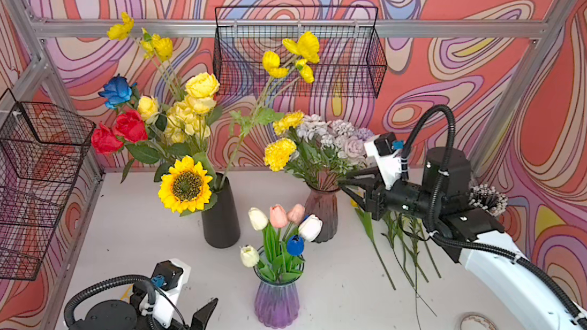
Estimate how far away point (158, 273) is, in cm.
52.5
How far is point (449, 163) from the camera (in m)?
0.578
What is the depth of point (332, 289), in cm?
97.5
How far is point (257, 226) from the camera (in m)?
0.735
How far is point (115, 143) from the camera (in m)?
0.738
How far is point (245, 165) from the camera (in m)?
1.262
